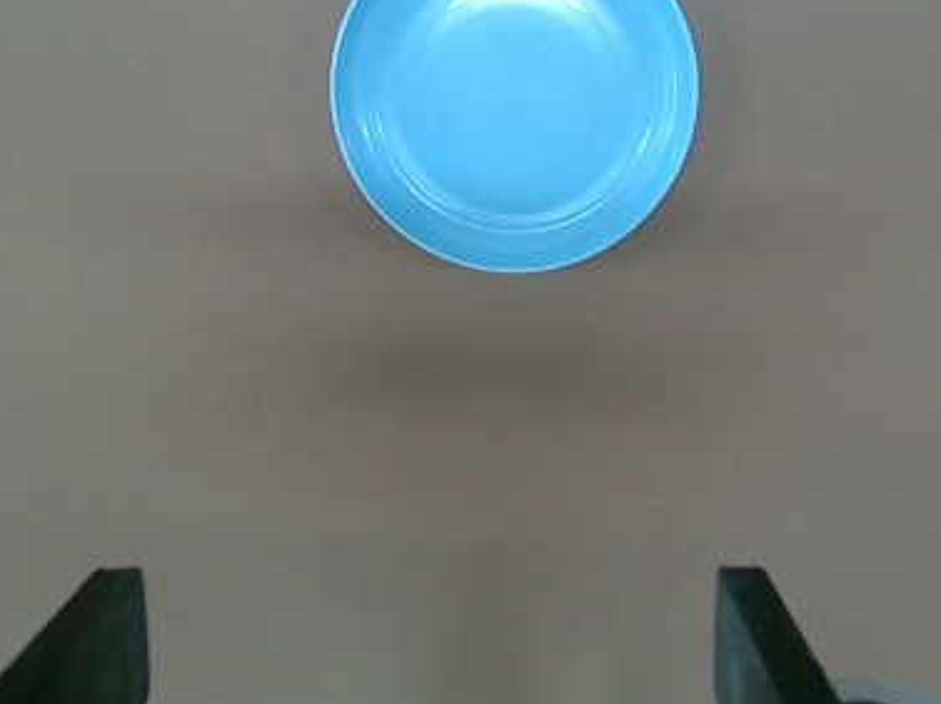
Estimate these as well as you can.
To point right at the blue plate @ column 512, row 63, the image-frame shift for the gripper is up.
Seen from the wrist camera, the blue plate is offset from the fingertips by 2.0 cm to the right.
The image puts the blue plate at a depth of 53.4 cm.
